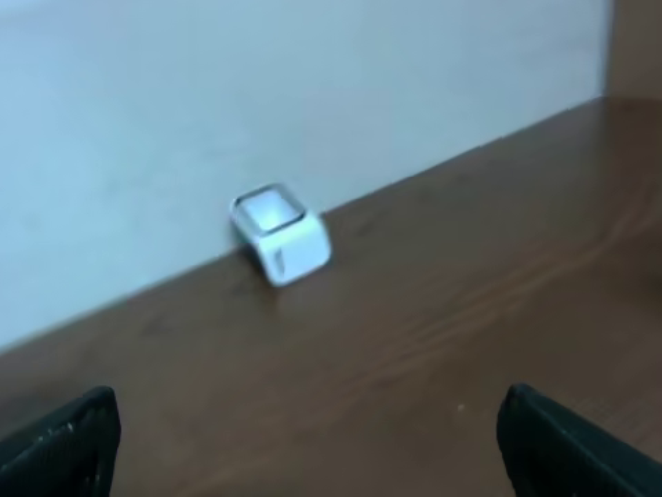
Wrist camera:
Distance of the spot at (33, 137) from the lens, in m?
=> 0.478
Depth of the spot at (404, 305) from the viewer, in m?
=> 0.481
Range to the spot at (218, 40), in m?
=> 0.543
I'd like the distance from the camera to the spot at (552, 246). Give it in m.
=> 0.535
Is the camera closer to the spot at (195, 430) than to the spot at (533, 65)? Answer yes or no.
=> yes
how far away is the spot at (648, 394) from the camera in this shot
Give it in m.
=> 0.348
